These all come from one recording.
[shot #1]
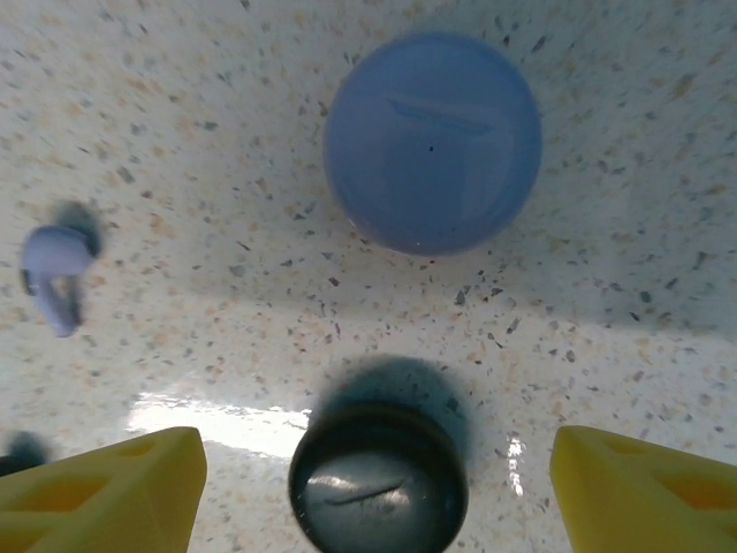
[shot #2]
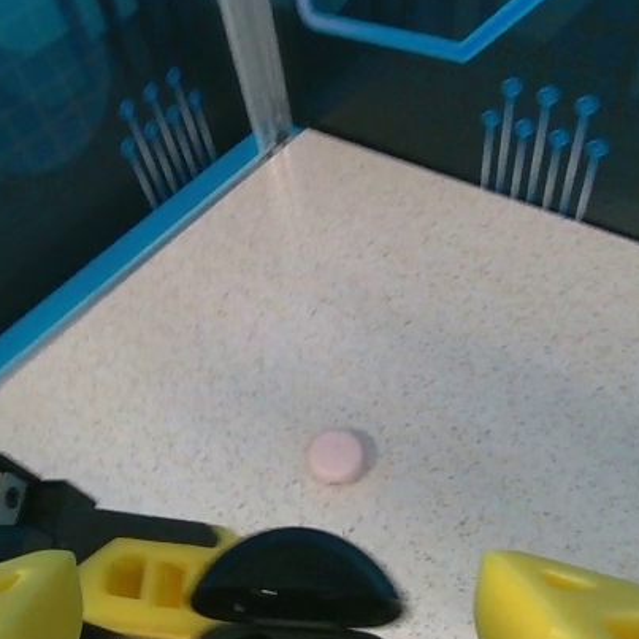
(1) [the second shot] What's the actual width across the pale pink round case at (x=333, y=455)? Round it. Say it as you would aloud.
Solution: five centimetres
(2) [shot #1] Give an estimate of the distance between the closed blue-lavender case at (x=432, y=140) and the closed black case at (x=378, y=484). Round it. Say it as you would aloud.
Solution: nine centimetres
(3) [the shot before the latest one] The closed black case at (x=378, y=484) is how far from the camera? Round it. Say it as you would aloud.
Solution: twelve centimetres
